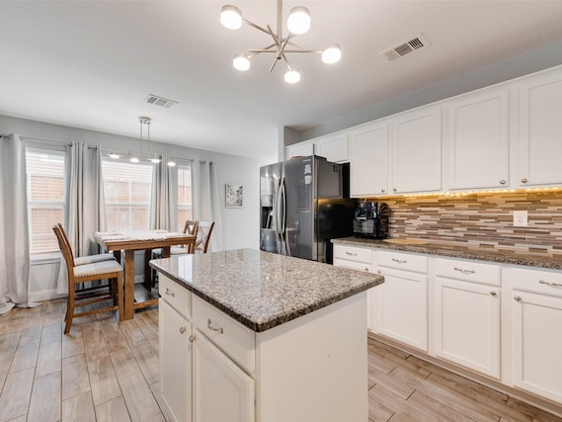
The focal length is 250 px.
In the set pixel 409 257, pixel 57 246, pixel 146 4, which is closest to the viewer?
pixel 146 4

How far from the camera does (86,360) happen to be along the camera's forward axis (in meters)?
2.04

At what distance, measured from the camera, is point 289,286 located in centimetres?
107

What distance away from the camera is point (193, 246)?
3649 millimetres

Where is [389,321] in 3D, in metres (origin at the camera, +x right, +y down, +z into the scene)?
(0.95, 0.97, 2.26)

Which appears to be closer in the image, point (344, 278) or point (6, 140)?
point (344, 278)

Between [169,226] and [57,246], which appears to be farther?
[169,226]

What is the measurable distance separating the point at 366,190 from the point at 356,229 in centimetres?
47

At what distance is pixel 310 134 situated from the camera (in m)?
3.77

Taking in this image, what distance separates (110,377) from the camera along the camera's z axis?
6.05 feet

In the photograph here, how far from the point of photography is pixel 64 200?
11.6 feet

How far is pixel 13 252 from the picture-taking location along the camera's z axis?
123 inches

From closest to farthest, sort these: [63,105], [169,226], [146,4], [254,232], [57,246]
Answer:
[146,4] < [63,105] < [57,246] < [169,226] < [254,232]

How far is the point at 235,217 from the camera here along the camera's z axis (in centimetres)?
569

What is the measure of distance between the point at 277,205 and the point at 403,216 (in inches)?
54.5

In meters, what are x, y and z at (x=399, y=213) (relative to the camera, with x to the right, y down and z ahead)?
(1.28, 0.03, 2.79)

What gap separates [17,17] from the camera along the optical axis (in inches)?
61.0

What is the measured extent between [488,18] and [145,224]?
4787mm

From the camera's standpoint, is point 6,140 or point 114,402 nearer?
point 114,402

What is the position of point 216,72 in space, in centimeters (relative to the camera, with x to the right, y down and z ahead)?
(-57, -122, 223)

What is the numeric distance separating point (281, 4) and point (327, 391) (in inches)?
69.2

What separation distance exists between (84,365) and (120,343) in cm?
34

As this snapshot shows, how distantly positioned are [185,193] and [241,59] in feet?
12.8
